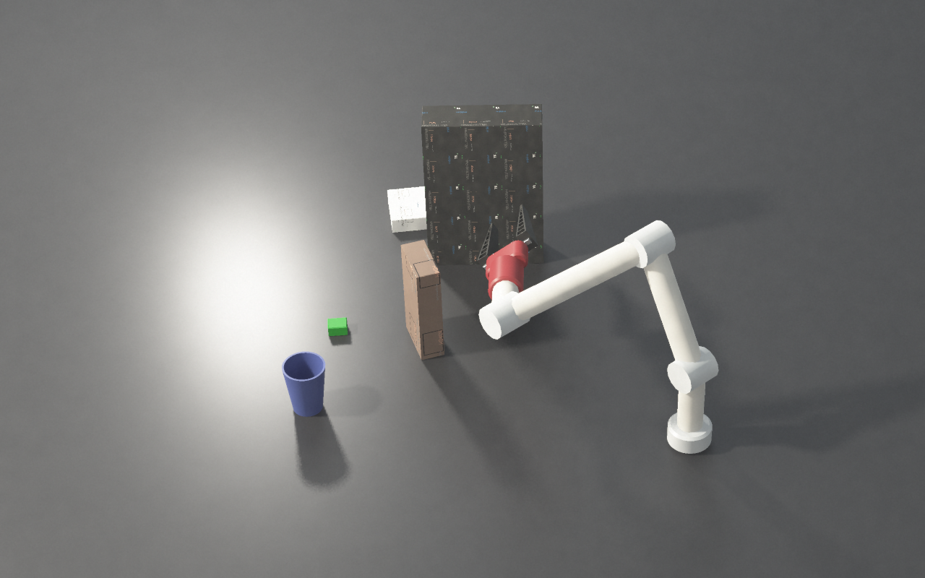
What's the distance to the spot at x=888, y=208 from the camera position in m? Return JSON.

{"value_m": 3.62}

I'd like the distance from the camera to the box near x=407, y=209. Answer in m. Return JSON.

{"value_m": 3.62}

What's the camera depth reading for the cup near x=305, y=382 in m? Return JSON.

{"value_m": 3.21}

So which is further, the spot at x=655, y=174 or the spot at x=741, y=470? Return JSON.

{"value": "spot at x=655, y=174"}

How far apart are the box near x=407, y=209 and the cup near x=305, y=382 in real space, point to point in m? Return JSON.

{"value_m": 0.52}

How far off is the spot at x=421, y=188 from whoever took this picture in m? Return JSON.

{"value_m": 3.67}

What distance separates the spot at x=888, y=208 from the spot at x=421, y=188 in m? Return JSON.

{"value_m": 0.82}

